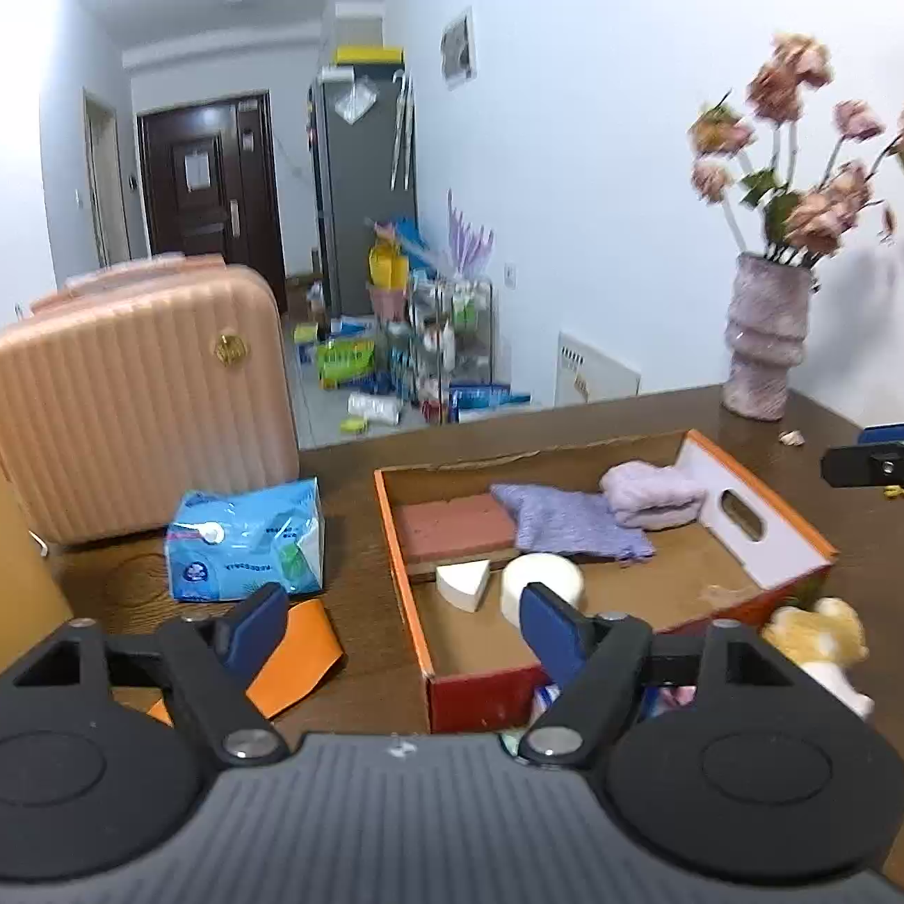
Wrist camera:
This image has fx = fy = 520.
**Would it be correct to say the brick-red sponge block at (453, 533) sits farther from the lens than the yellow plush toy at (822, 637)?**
yes

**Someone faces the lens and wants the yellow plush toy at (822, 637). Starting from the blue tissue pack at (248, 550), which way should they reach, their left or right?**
left

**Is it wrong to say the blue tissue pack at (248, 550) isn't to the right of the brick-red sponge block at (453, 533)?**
no

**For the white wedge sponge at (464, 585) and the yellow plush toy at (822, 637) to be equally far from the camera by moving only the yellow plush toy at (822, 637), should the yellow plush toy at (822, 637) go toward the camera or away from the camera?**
away from the camera

